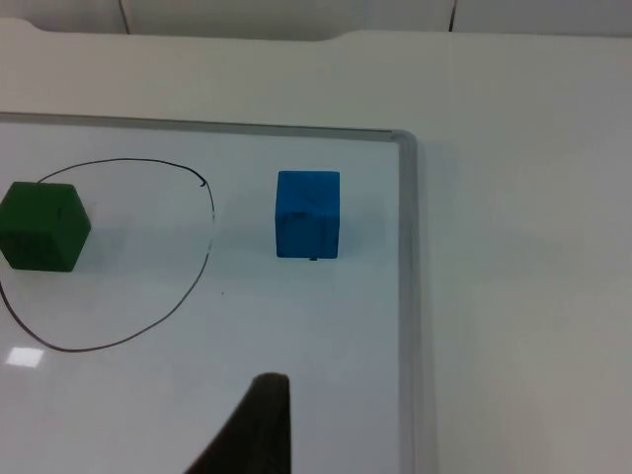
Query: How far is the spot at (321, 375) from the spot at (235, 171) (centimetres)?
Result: 22.7 cm
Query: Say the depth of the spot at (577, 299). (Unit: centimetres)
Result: 45.7 cm
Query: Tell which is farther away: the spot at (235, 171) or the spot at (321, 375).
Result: the spot at (235, 171)
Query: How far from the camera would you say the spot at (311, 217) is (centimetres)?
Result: 44.7 cm
